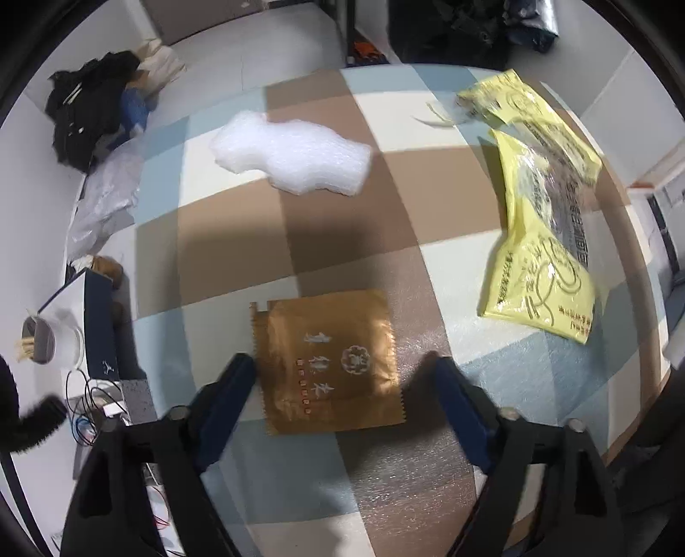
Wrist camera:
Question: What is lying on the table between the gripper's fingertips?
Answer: A square gold-brown packet.

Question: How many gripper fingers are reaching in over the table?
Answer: There are two gripper fingers.

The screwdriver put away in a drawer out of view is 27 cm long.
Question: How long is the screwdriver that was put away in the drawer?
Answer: The screwdriver is 27 cm long.

Question: Give me the depth of the spot at (343, 248).
Answer: 12.6 cm

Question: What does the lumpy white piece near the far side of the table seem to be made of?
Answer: It seems to be made of soft plastic foam.

Question: What depth would a depth sensor at the camera report for the gold foil packet near (330, 364)?
Answer: 11.3 cm

